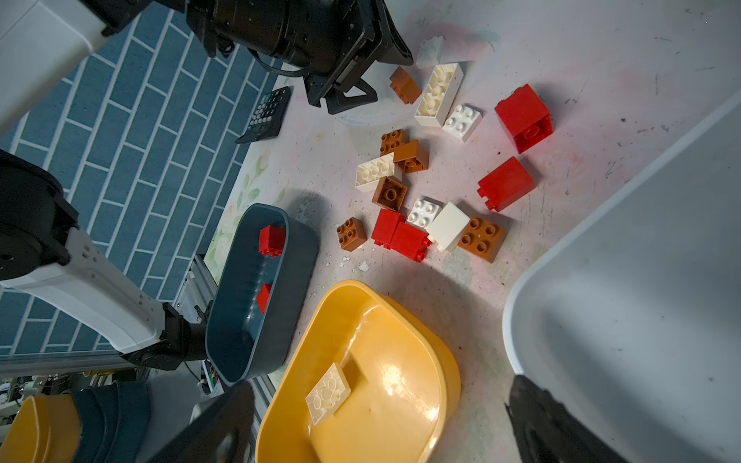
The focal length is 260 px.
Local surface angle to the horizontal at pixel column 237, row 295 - 82°
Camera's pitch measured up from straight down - 42°
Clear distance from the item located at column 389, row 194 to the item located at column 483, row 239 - 3.7 in
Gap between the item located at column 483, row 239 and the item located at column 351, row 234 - 5.3 in
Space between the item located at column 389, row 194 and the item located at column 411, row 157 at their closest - 0.7 in
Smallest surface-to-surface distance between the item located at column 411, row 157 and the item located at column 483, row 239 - 3.7 in
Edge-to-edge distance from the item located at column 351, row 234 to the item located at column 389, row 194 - 1.6 in
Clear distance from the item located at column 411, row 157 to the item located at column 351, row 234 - 3.3 in
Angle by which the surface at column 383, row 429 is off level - 1°
